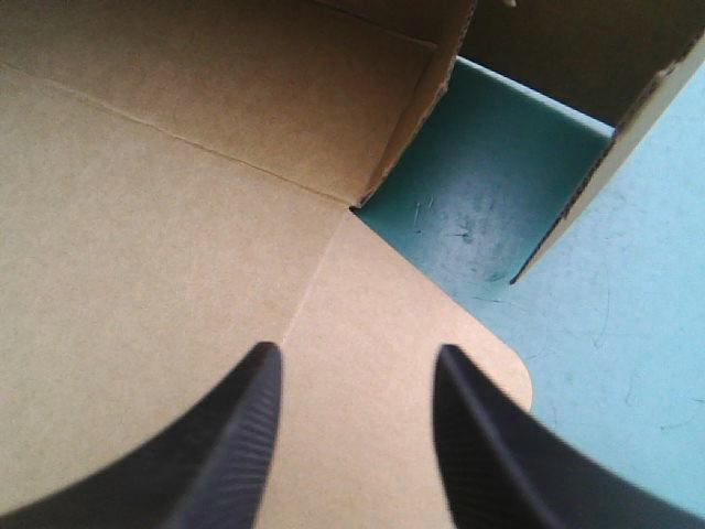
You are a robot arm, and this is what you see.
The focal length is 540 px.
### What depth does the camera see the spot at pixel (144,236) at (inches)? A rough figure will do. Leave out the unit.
9

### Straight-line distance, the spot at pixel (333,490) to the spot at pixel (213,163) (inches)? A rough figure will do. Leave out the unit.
6

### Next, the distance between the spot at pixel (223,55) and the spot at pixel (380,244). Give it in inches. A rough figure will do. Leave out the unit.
5

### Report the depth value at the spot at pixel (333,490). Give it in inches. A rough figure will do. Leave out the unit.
8

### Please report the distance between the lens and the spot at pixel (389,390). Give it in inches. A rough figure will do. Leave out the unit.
9

